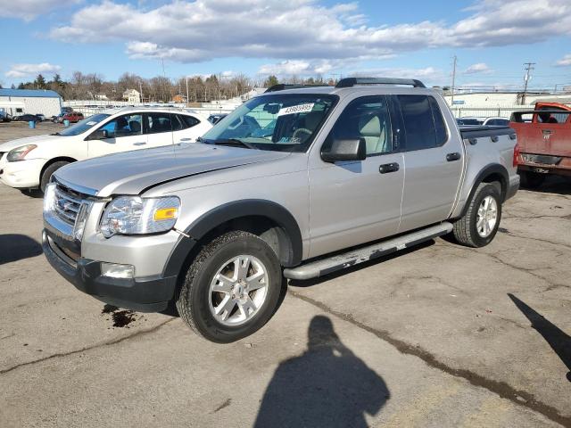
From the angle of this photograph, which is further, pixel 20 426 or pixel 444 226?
pixel 444 226

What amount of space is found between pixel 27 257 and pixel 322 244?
11.8 feet

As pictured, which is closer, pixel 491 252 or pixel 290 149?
pixel 290 149

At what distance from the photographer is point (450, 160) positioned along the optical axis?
16.5 ft

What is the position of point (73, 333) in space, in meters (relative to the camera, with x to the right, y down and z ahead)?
(-1.67, 0.94, 3.64)

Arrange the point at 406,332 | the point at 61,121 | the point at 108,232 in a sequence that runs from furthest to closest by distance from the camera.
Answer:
the point at 61,121, the point at 406,332, the point at 108,232

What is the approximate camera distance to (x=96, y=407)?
2.75 m

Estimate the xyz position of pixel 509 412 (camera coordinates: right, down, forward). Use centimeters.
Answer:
(131, 116, 270)

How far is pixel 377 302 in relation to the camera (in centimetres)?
423

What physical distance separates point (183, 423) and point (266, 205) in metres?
1.57

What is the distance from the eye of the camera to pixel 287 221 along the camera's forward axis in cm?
363

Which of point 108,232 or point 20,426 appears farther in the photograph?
point 108,232

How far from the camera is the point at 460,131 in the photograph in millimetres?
5750

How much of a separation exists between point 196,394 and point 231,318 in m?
0.73

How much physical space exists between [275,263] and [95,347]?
4.84 feet

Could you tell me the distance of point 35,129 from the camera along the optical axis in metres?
42.8

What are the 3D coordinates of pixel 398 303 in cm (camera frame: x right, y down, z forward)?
(103, 82, 422)

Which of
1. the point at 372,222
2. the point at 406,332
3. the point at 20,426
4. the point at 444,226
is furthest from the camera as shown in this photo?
the point at 444,226

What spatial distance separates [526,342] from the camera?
3.52m

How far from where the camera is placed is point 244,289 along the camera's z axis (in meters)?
3.52

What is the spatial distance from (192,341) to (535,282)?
356cm

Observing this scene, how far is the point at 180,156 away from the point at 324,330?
6.10 ft

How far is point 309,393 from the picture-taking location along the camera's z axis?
288 cm
